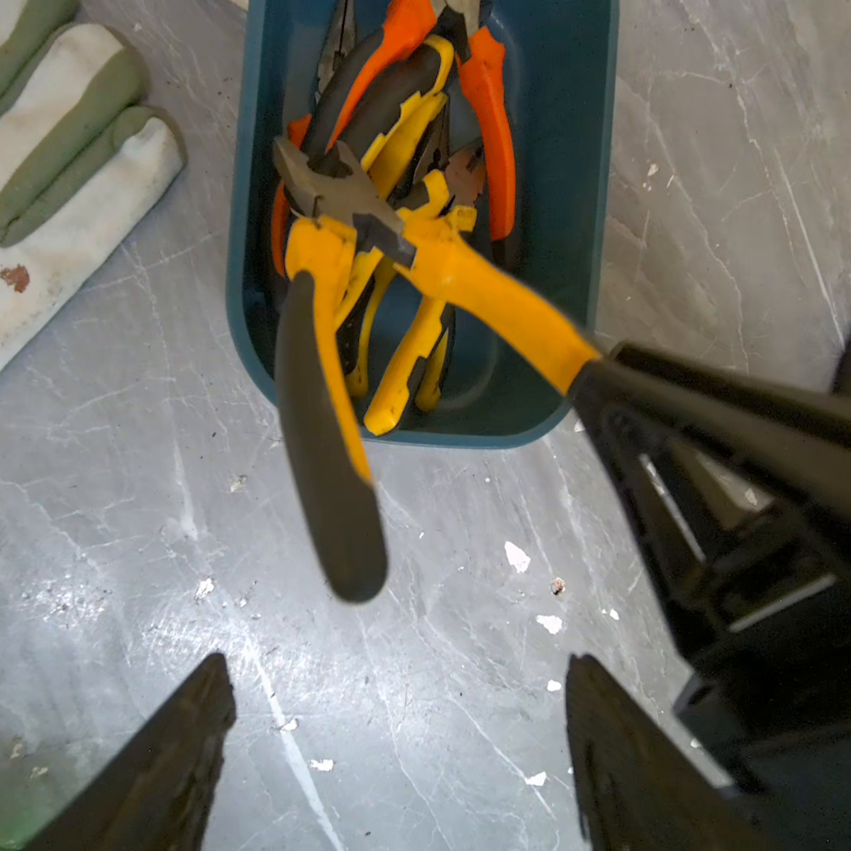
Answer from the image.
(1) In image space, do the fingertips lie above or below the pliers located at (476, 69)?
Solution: below
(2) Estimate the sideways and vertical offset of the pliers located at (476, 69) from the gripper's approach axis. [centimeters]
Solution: right 4.0, up 12.2
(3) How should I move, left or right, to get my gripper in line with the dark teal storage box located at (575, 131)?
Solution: right
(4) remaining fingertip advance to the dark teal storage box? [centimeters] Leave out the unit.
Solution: 20.3
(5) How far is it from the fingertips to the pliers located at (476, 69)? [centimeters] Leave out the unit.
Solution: 24.7
